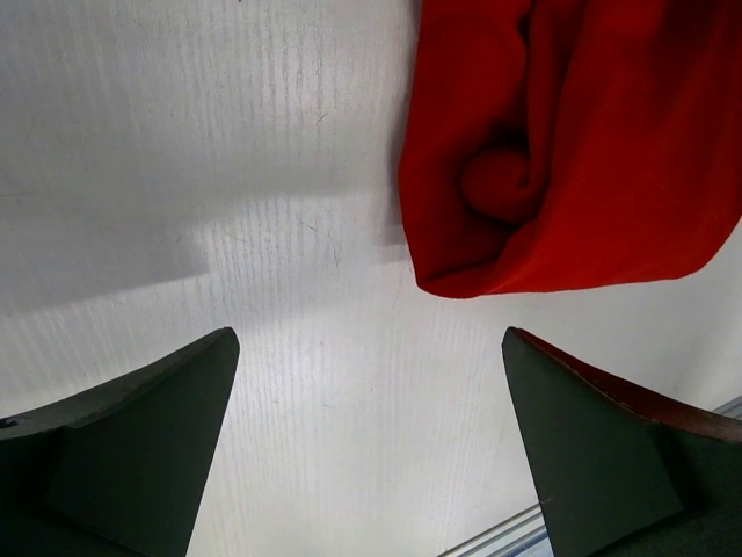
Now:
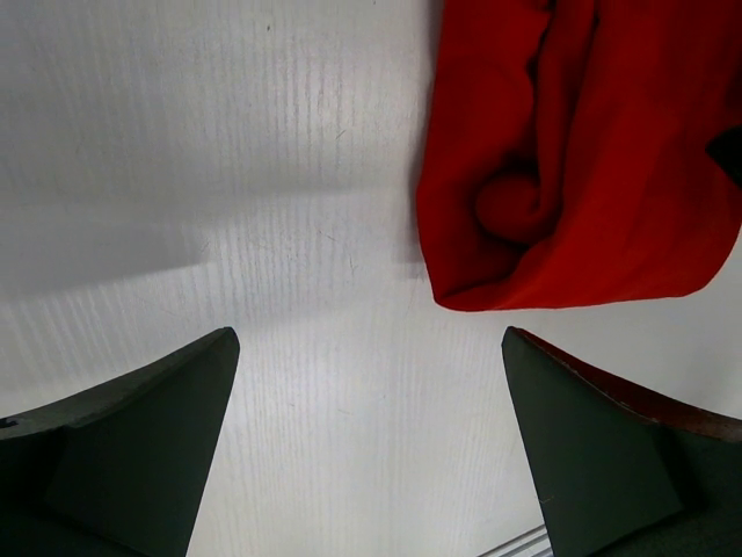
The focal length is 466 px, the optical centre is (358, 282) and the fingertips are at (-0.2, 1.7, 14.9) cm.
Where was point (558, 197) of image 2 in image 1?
[547, 170]
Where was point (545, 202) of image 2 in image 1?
[535, 176]
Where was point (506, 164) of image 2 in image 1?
[494, 135]
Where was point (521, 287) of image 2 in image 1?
[509, 270]
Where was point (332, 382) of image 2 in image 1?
[317, 377]
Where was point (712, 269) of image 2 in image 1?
[710, 251]
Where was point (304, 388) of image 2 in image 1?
[288, 384]
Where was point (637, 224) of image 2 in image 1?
[633, 203]
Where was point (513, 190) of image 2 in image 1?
[501, 164]
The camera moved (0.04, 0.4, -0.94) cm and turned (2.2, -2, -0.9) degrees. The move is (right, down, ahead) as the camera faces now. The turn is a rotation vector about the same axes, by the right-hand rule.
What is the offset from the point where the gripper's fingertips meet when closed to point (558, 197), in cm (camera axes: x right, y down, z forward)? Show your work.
In image 1: (547, 170)
Lens distortion: small
Without the rotation = (547, 170) rotated by (-2.2, 2, 0.9) degrees = (566, 190)
Shift in x = 566 - 558 = 8 px, too small to triangulate
Depth by eye: about 16.8 cm
Right of the camera = (x - centre x) * depth / focal length = (558 - 358) * 16.8 / 466 = 7.2 cm
Down from the camera = (y - centre y) * depth / focal length = (197 - 282) * 16.8 / 466 = -3.1 cm
Offset = (right, down, depth) - fingertips = (7.2, -3.1, 16.8) - (-0.2, 1.7, 14.9) = (7.4, -4.8, 1.9) cm
If I closed now, would that point be between the fingertips? no
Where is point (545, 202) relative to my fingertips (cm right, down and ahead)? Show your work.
In image 1: (535, 176)
Lens distortion: small
Without the rotation = (535, 176) rotated by (-2.2, 2, 0.9) degrees = (554, 196)
Shift in x = 554 - 545 = 9 px, too small to triangulate
Depth by eye: about 17.0 cm
Right of the camera = (x - centre x) * depth / focal length = (545 - 358) * 17.0 / 466 = 6.8 cm
Down from the camera = (y - centre y) * depth / focal length = (202 - 282) * 17.0 / 466 = -2.9 cm
Offset = (right, down, depth) - fingertips = (6.8, -2.9, 17.0) - (-0.2, 1.7, 14.9) = (7.0, -4.6, 2.1) cm
If I closed now, would that point be between the fingertips? no
